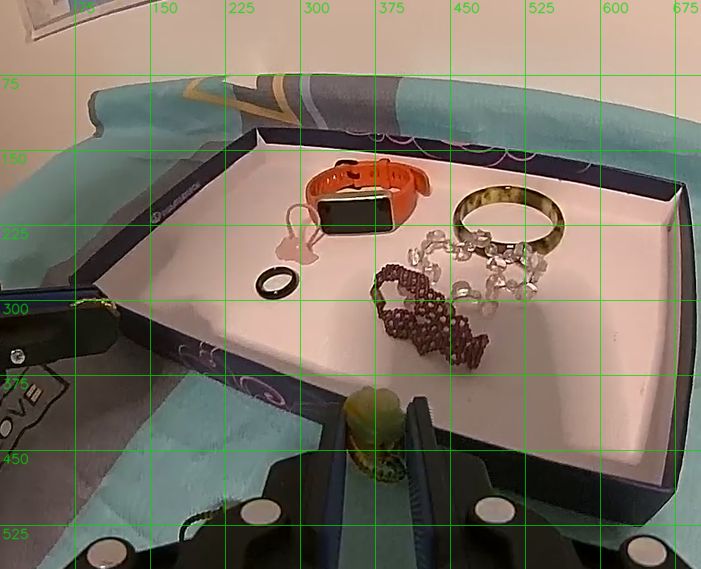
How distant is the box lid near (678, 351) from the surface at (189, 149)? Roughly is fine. 41 centimeters
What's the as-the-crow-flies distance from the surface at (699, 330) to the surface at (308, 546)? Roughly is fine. 21 centimeters
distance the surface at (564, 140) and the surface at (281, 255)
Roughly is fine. 20 centimeters
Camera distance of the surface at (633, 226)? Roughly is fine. 25 centimeters
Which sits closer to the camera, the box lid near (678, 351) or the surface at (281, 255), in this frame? The box lid near (678, 351)
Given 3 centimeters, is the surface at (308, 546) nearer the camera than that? No
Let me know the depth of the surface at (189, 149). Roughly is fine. 42 centimeters
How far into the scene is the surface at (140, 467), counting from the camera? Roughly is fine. 19 centimeters
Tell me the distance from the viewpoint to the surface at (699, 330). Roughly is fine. 19 centimeters
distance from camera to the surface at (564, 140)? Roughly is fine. 30 centimeters
